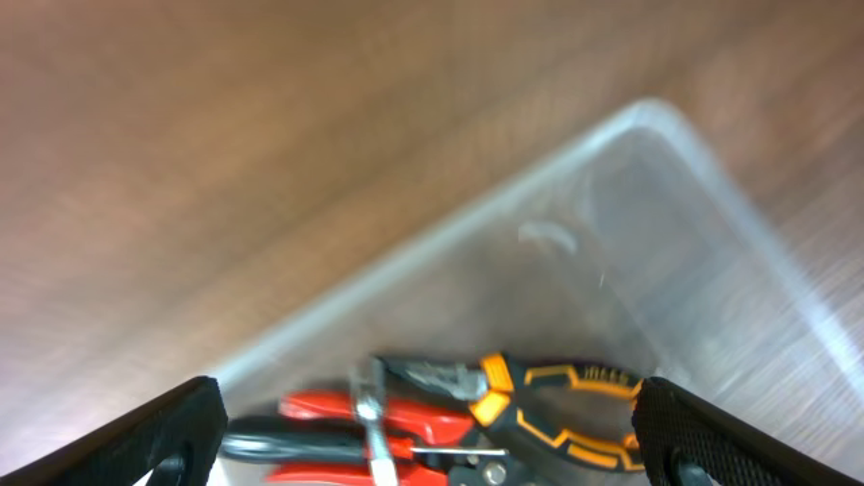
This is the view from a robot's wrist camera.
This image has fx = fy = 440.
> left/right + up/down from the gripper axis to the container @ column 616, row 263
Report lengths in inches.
right by 4.5 inches, down by 2.4 inches
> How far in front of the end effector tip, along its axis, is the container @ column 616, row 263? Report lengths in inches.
6.7 inches
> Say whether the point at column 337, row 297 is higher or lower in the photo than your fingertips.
higher
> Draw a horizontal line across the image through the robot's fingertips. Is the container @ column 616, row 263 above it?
yes
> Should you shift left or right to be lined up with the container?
right
